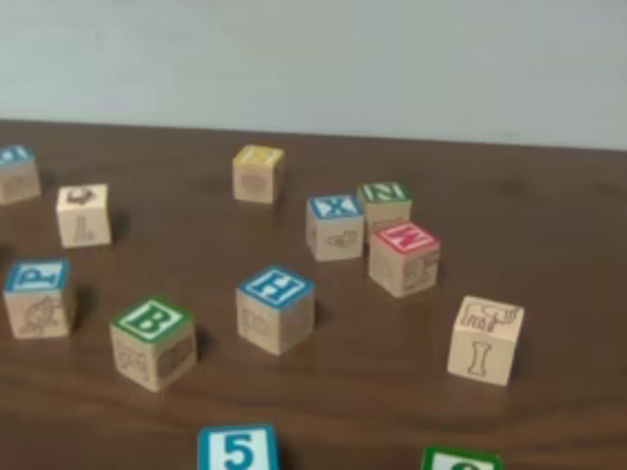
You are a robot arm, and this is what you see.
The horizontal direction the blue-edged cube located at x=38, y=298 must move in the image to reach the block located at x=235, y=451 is right.
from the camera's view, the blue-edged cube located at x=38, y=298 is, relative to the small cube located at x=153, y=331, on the left.
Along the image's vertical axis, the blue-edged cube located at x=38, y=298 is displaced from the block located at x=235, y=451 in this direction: up.
